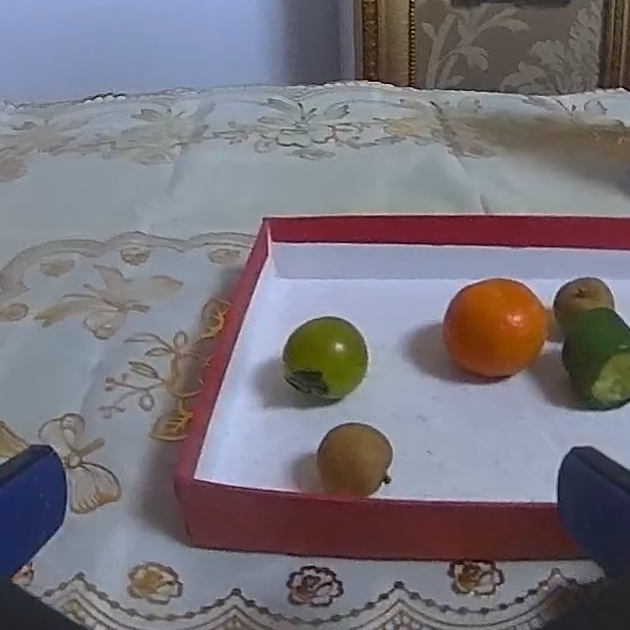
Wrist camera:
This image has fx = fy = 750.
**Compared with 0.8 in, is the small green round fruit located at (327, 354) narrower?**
no

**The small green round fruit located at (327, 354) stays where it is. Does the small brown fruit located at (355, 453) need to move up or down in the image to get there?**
up

